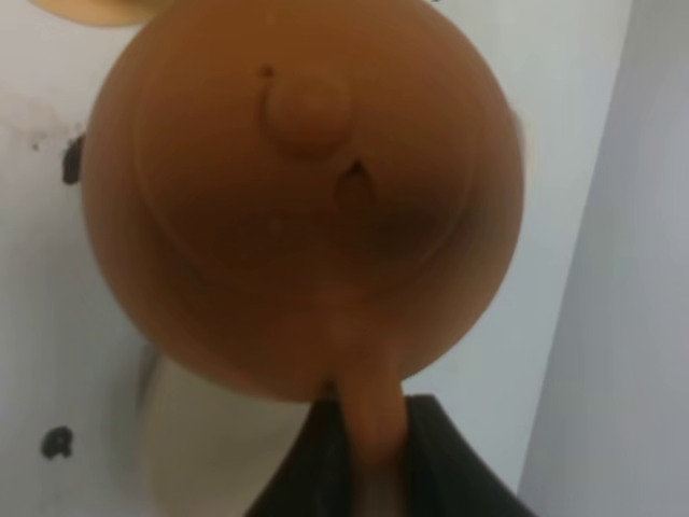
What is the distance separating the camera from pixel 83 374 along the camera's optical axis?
191mm

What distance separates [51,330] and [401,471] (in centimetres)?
12.1

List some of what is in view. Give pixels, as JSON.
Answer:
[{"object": "brown teapot", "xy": [301, 195]}]

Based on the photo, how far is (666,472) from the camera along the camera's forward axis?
1.411ft

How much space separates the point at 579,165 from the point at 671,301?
0.353 ft

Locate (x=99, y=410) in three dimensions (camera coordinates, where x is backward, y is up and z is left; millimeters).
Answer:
(-198, -45, 74)

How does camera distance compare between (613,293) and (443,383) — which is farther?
(613,293)

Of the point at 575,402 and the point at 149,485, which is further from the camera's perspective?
the point at 575,402

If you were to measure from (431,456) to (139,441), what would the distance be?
0.142 meters

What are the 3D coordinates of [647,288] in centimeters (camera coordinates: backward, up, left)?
(-43.6, -1.8, -19.8)

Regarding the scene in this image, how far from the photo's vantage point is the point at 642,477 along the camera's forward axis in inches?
17.36

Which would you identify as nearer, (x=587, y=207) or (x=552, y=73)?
(x=552, y=73)

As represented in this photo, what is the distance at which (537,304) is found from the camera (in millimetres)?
414

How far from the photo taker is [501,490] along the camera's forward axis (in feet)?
0.278

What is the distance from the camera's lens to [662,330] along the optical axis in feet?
1.413

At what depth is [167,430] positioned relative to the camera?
8.41 inches

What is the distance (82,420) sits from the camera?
19.4cm

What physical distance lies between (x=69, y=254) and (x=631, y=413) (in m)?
0.391
